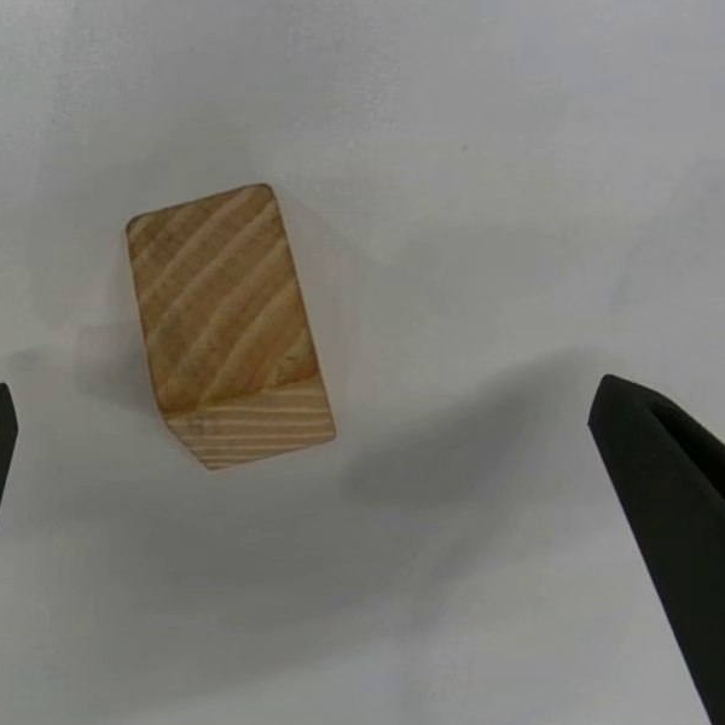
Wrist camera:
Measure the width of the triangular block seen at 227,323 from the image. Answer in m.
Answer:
Approximately 0.025 m.
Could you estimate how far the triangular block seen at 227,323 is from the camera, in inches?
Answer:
Maybe 4.6 in.
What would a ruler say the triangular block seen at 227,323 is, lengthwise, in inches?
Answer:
Roughly 1.8 in at its longest.
